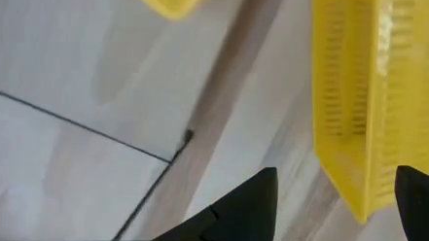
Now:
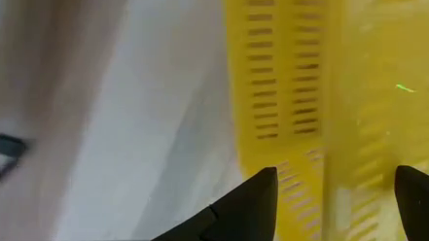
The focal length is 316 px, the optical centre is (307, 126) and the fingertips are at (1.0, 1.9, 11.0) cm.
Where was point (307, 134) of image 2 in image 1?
[360, 135]
